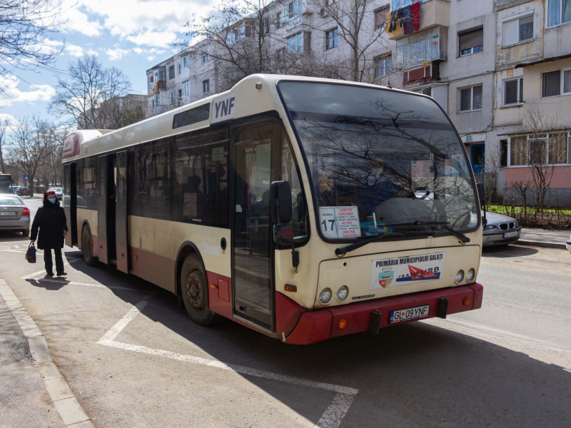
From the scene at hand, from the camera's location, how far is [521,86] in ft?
85.7

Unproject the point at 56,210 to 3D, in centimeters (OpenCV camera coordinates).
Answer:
(-468, -7, 1022)

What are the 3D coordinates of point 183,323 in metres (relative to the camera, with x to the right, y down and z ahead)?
(-1.35, 1.45, 6.61)

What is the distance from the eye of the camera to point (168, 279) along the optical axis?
7.13 meters

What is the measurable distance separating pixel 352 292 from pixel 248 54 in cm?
2247

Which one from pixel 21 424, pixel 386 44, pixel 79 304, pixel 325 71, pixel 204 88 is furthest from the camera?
pixel 204 88

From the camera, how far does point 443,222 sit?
201 inches

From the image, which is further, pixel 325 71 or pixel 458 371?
pixel 325 71

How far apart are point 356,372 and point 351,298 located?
77 cm

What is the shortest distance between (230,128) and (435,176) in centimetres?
229

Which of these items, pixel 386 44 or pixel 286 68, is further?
pixel 386 44

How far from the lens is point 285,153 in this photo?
4598 millimetres

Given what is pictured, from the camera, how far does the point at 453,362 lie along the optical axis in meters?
4.92

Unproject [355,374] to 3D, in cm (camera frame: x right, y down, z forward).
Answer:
(67, 152, 469)

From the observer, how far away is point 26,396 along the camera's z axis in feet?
13.7

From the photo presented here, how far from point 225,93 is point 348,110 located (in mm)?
1564

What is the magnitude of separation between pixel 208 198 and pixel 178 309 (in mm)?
2220

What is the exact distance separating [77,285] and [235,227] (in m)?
5.16

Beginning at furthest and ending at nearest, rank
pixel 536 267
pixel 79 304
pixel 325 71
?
pixel 325 71
pixel 536 267
pixel 79 304

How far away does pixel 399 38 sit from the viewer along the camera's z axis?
105 feet

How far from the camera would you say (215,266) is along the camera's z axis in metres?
5.81

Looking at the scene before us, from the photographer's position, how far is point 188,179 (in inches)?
257

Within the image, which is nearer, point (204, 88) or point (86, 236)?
point (86, 236)
